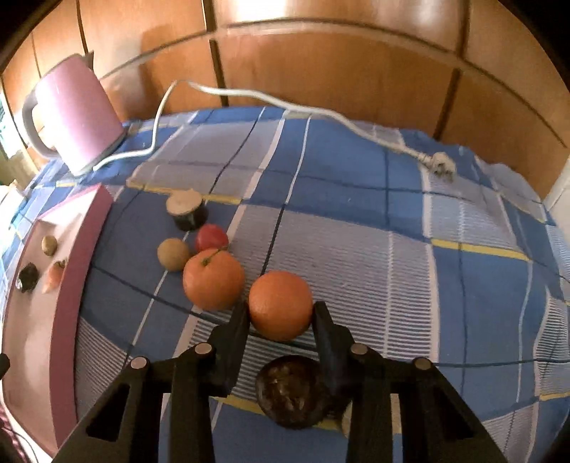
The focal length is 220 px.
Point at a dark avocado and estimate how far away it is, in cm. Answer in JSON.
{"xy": [292, 395], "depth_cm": 9.3}
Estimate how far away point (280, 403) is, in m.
0.092
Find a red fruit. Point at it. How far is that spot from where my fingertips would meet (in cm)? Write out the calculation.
Where the fingertips would meet: pixel (282, 308), depth ≈ 12.9 cm
Red fruit: pixel (211, 238), depth ≈ 15.4 cm
Forward = object depth - fingertip depth = 15.4 - 12.9 = 2.5 cm
Right of the fingertips ≈ -5.1 cm
Down from the fingertips ≈ -4.4 cm
Straight-line distance = √(forward² + right² + down²) = √(2.5² + (-5.1)² + (-4.4)²) = 7.2 cm
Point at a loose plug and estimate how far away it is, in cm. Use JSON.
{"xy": [442, 167], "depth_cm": 19.9}
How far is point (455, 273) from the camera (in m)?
0.147
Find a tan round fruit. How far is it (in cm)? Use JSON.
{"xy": [174, 254], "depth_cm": 14.9}
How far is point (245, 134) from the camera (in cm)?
26.4
